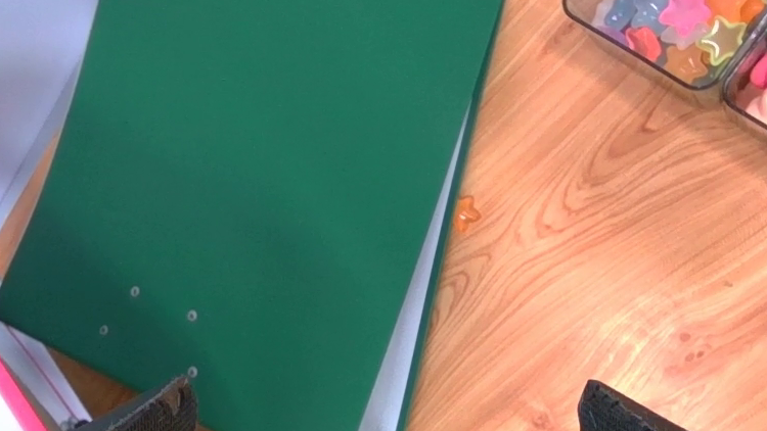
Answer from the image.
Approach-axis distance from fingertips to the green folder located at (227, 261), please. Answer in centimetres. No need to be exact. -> About 20 centimetres.
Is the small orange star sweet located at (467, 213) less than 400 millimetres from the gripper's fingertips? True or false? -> True.
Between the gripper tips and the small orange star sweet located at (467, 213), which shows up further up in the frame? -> The small orange star sweet located at (467, 213).
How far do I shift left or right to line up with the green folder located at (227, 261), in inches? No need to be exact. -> 4 inches to the left.
